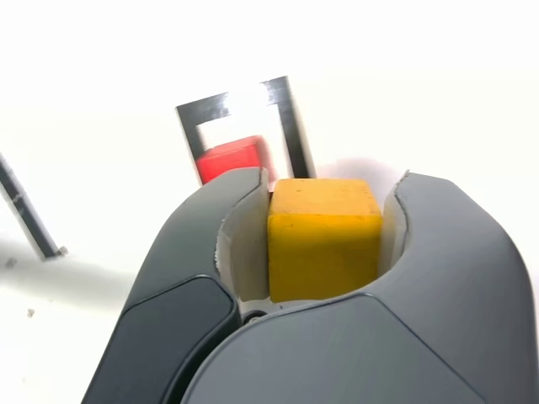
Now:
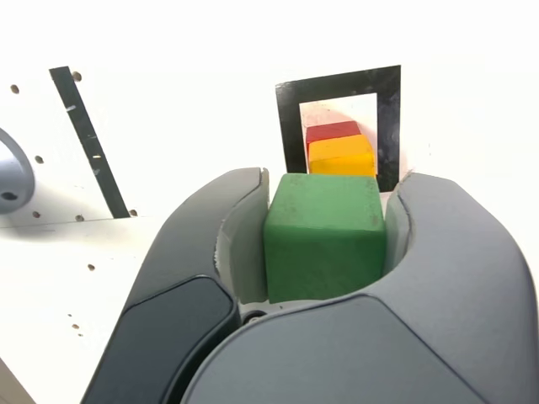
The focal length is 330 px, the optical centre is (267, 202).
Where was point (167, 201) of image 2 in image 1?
[88, 239]
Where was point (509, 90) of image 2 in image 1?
[398, 87]
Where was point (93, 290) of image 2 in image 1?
[32, 342]
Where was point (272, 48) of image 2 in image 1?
[157, 74]
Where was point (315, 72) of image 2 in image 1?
[203, 92]
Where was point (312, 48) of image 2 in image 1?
[195, 69]
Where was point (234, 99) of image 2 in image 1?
[132, 129]
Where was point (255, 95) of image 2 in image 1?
[151, 122]
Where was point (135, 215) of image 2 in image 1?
[59, 257]
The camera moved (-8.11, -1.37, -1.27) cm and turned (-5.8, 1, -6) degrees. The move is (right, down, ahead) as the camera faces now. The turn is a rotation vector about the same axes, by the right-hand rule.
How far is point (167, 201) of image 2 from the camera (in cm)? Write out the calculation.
In image 1: (88, 239)
Lens distortion: small
Without the rotation = (88, 239) rotated by (5.8, -1, 6) degrees = (80, 186)
Parallax in x = 80 - 167 = -87 px
Pixels from centre = 80 - 267 = -187 px
Depth = (focal length * move right - pixels from centre * move ahead) / parallax = (330 * (-8.11) - (-187) * (-1.27)) / (-87) = (-2676.3 - 237.49) / (-87) = -2913.79 / (-87) = 33.5 cm
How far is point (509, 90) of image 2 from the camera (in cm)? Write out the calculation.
In image 1: (398, 87)
Lens distortion: small
Without the rotation = (398, 87) rotated by (5.8, -1, 6) degrees = (410, 64)
Parallax in x = 410 - 509 = -99 px
Pixels from centre = 410 - 267 = 143 px
Depth = (focal length * move right - pixels from centre * move ahead) / parallax = (330 * (-8.11) - 143 * (-1.27)) / (-99) = (-2676.3 - (-181.61)) / (-99) = -2494.69 / (-99) = 25.2 cm
